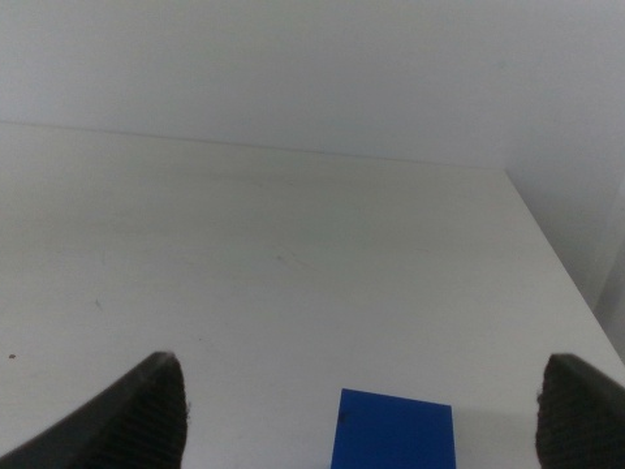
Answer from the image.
1. Relative to where the hand is now, is the blue cube left or right?
right
2. In the wrist cam view, is the blue cube up or down from where the gripper points, and by how much in cm? A rough figure will do. Number only. Positive means up.
-10
3. From the tips of the fingers, how far forward along the approach axis is the blue cube in cm? A rough figure will do. Number only.
11
